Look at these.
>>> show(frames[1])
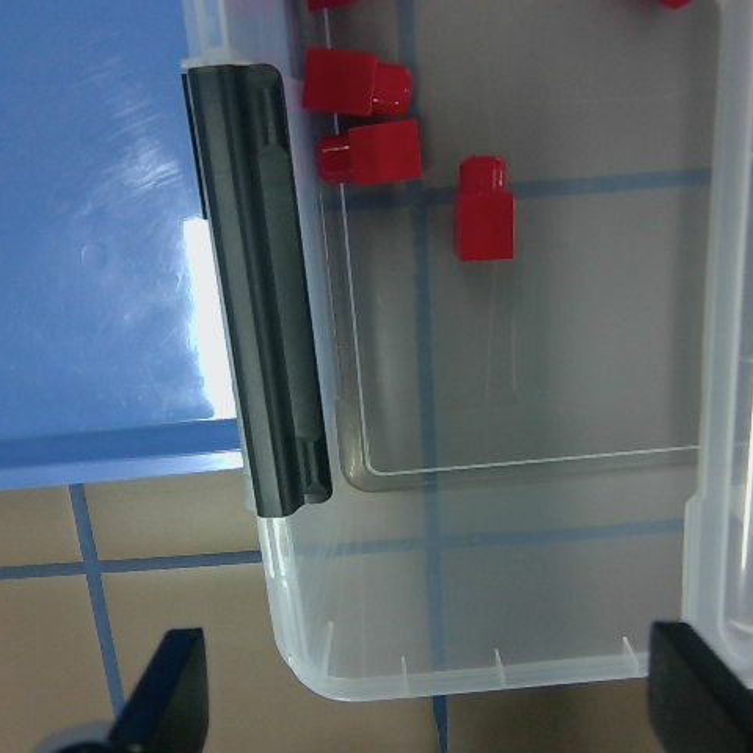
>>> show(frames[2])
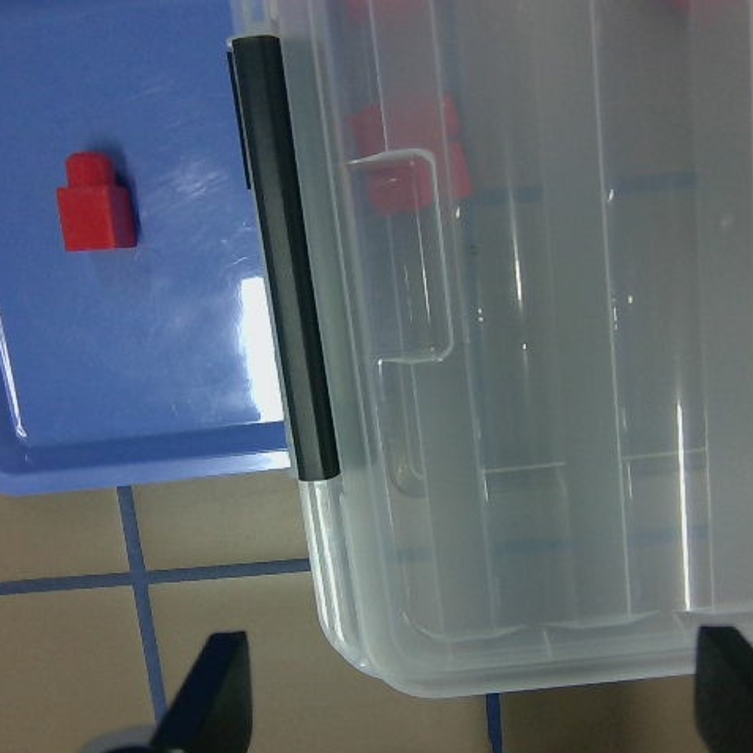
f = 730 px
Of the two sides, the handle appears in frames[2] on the left.
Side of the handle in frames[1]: left.
